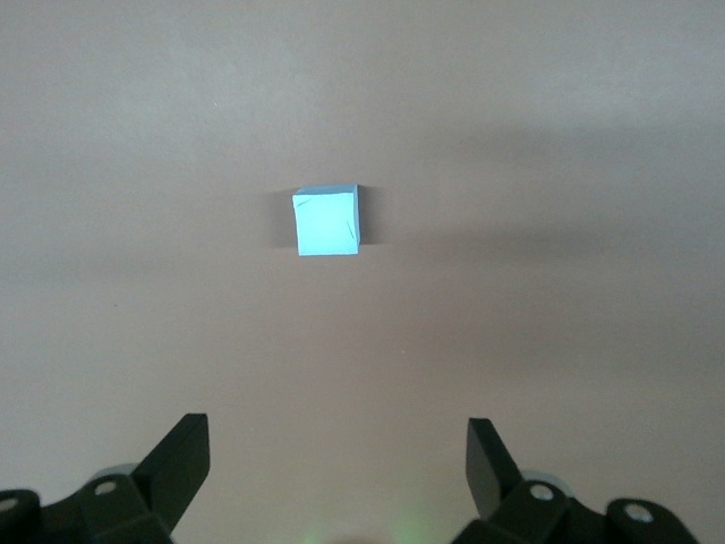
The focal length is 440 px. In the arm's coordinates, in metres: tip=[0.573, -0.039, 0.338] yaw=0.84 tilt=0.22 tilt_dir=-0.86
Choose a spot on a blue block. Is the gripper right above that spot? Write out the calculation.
Blue block: pixel (325, 209)
Going straight down, the gripper lands at: (364, 239)
Offset right in the picture ≈ -0.034 m
Offset up in the picture ≈ 0.043 m
Picture right, in the arm's axes = (cos(yaw), sin(yaw)) = (cos(0.84), sin(0.84)) = (0.667, 0.745)
Picture up, in the arm's axes = (-sin(yaw), cos(yaw)) = (-0.745, 0.667)
Move = offset right × picture right + offset up × picture up = -0.034 × (0.667, 0.745) + 0.043 × (-0.745, 0.667) = (-0.055, 0.003) m
New position = tip + move = (0.573, -0.039) + (-0.055, 0.003) = (0.518, -0.036) m
Distance to move = √((-0.055)² + 0.003²) = 0.055 m
Lined up (within 0.02 m)? 0.055 ≥ 0.02, so no
